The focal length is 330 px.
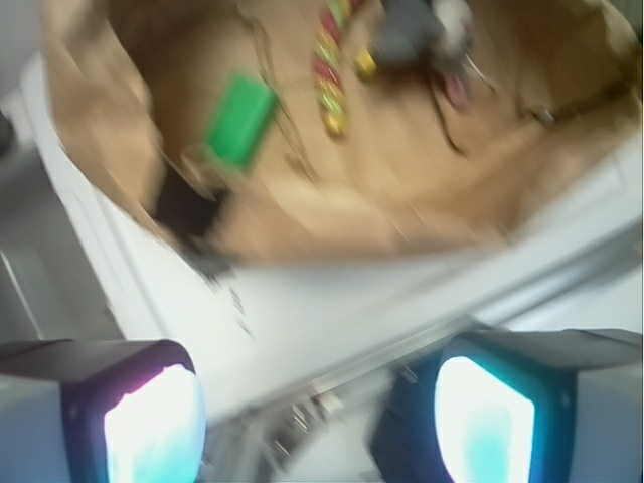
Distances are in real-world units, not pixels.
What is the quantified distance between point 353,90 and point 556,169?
0.16 meters

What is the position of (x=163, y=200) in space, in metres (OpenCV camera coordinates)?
(-0.049, -0.016, 0.112)

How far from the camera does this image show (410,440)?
21.8 centimetres

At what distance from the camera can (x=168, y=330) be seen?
235 millimetres

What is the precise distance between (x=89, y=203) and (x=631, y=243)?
403 mm

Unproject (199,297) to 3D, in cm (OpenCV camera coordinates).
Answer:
(-7.5, 3.6, 23.4)

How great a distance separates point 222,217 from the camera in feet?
0.38

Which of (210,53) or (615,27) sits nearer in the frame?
(615,27)

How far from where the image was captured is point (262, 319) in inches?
9.22

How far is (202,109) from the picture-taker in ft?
0.74

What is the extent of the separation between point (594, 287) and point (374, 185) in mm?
181

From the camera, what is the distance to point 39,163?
0.24 m

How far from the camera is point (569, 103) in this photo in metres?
0.18

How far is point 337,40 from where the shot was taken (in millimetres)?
217

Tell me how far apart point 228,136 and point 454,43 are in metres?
0.14

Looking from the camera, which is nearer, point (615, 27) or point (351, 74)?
point (615, 27)

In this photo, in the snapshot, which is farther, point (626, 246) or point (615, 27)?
point (626, 246)

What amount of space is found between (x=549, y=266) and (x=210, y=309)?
0.24 meters

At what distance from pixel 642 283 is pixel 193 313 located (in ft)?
1.12

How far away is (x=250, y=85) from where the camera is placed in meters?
0.21

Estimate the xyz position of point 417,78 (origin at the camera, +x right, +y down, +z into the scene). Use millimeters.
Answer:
(78, -117, 227)
